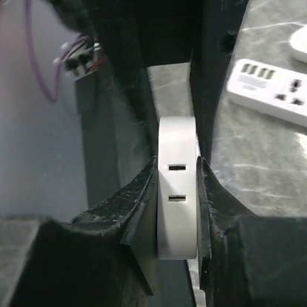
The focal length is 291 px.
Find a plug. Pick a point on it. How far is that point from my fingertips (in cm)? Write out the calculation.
Where the fingertips would meet: at (178, 164), depth ≈ 14.9 cm
Plug: at (178, 222), depth ≈ 11.9 cm
Forward = object depth - fingertip depth = 11.9 - 14.9 = -3.0 cm
Right of the fingertips ≈ 0.1 cm
Down from the fingertips ≈ 2.0 cm
Distance = √(forward² + right² + down²) = √((-3.0)² + 0.1² + 2.0²) = 3.6 cm
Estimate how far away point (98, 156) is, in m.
0.408
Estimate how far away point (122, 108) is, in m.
0.424
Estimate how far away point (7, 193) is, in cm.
44.1
